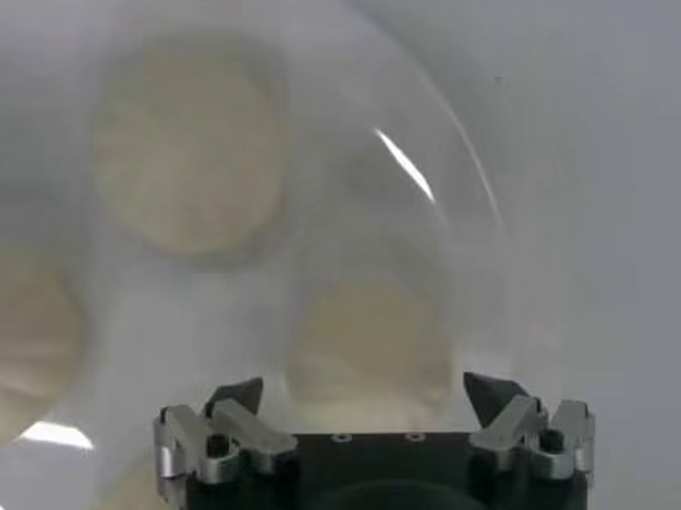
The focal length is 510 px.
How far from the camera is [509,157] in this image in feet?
0.896

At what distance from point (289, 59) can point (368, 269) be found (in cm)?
10.3

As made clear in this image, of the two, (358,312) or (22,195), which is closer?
(22,195)

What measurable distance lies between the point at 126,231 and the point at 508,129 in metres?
0.197

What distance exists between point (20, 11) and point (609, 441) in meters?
0.367

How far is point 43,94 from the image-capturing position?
0.659ft

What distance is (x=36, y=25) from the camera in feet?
0.644

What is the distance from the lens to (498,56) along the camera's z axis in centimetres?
27.0

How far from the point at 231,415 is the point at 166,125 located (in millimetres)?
125

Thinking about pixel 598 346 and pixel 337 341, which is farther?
pixel 598 346

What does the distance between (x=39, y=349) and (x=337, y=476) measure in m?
0.134

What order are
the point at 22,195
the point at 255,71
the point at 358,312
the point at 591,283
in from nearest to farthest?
1. the point at 22,195
2. the point at 255,71
3. the point at 358,312
4. the point at 591,283

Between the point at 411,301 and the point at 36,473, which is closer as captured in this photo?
the point at 36,473

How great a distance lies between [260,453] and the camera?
147 millimetres

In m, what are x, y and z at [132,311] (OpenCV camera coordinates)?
(-0.088, 0.024, 0.214)

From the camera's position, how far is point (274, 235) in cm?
23.3

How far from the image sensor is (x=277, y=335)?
0.234 meters

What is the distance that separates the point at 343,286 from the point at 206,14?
133mm

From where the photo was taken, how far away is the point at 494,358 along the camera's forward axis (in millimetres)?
271

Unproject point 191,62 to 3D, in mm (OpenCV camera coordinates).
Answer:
(-63, -82, 218)

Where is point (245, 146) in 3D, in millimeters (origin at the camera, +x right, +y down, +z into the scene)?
(-42, -48, 227)

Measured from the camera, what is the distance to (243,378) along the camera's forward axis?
229mm

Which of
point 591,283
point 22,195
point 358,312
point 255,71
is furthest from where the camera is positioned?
point 591,283
